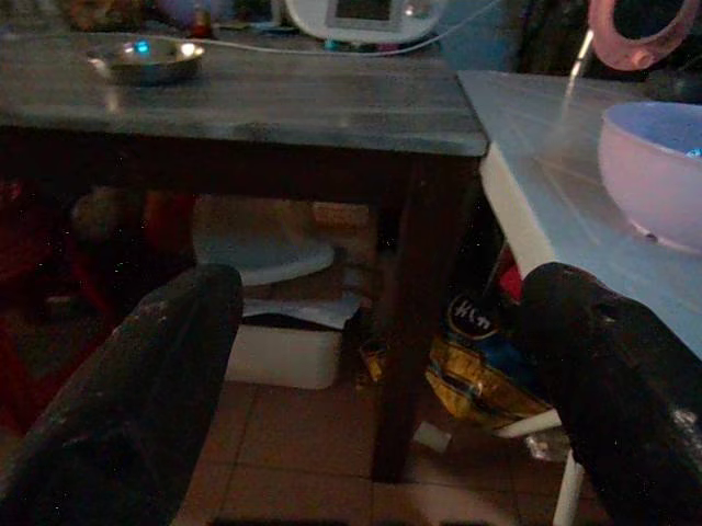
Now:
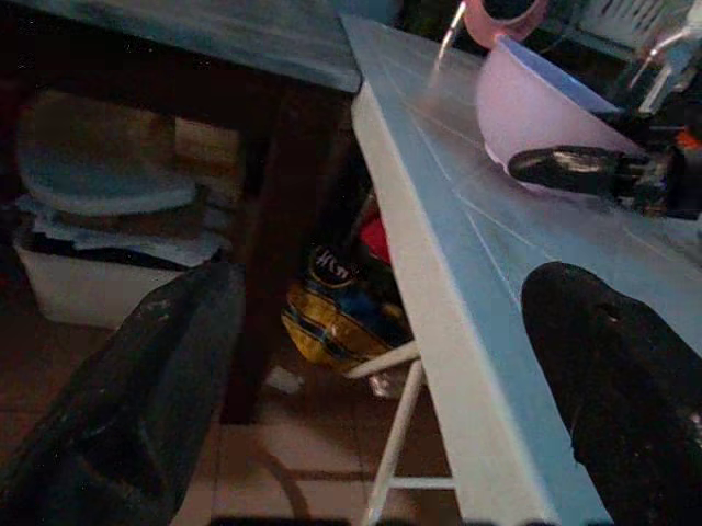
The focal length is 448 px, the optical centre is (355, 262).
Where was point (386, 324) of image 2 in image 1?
[537, 377]
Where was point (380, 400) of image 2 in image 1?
[538, 463]
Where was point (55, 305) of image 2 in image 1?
hidden
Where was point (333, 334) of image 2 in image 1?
[480, 390]
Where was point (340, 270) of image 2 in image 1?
[481, 320]
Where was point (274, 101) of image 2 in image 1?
[403, 175]
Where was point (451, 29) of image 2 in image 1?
[579, 59]
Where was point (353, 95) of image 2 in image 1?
[481, 158]
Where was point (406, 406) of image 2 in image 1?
[571, 475]
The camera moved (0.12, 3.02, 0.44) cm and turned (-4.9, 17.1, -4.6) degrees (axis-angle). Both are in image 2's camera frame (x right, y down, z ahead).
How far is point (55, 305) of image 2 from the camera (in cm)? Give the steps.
Match in image 1: hidden, so can't triangulate
Depth ≈ 82.5 cm
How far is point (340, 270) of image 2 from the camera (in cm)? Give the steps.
Match in image 1: (481, 320)
Lens distortion: small
Without the rotation = (481, 320) rotated by (4.9, -17.1, 4.6) degrees = (340, 284)
Shift in y = 284 − 270 = 14 px
Pixels from centre = 284 − 262 = 22 px
Depth = (focal length × move down − pixels from centre × move ahead) / shift = (448 × 3.02 − 22 × 0.44) / 14 = (1352.96 − 9.68) / 14 = 1343.28 / 14 = 95.9 cm
